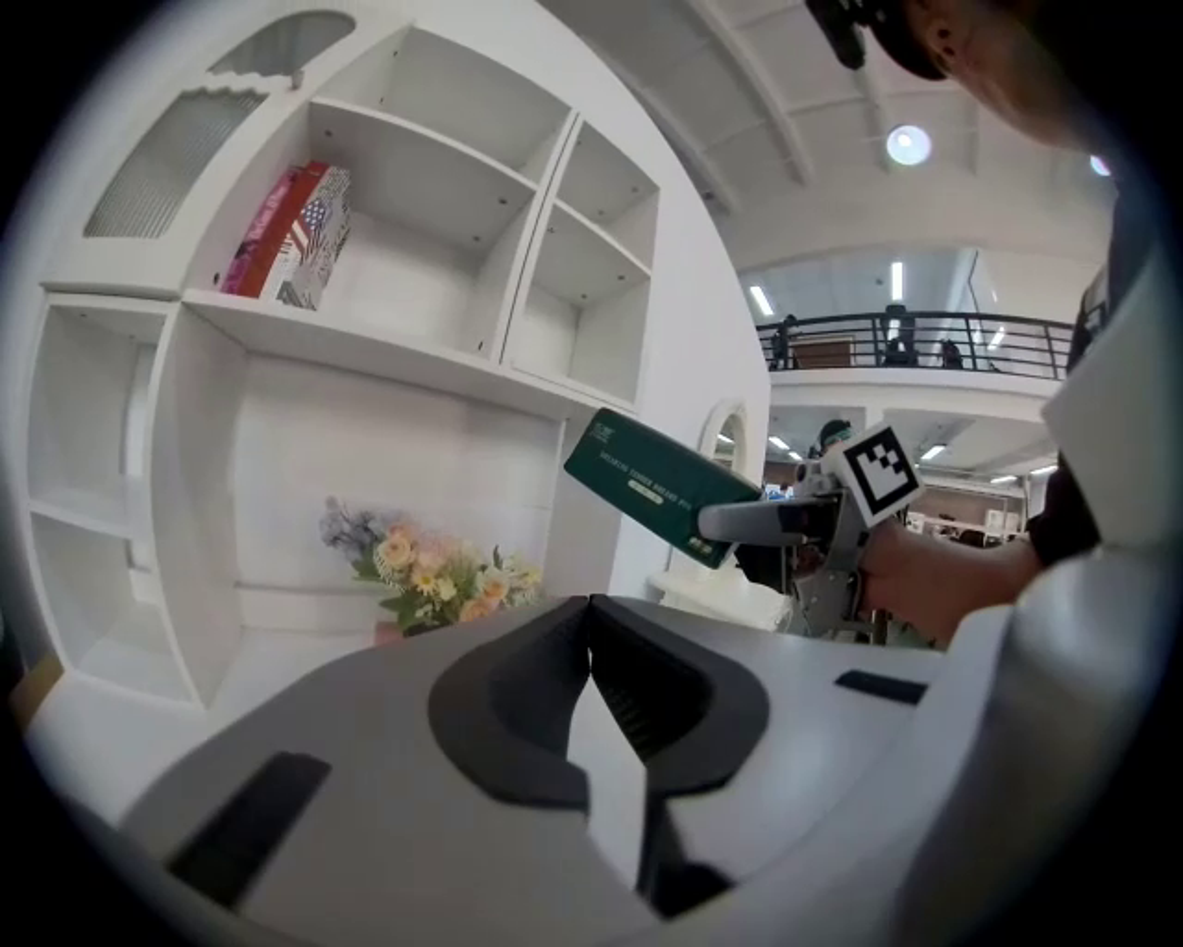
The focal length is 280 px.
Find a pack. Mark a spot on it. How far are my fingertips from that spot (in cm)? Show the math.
Where the fingertips would meet: pixel (607, 594), depth ≈ 11.0 cm
Pack: pixel (651, 485), depth ≈ 22.6 cm
Ahead = object depth - fingertip depth = 22.6 - 11.0 = 11.6 cm
Right of the fingertips ≈ 4.4 cm
Down from the fingertips ≈ -3.7 cm
Distance = sqrt(ahead^2 + right^2 + down^2) = sqrt(11.6^2 + 4.4^2 + (-3.7)^2) = 12.9 cm
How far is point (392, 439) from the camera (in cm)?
47.5
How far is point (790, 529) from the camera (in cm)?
16.3
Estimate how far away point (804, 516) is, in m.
0.161
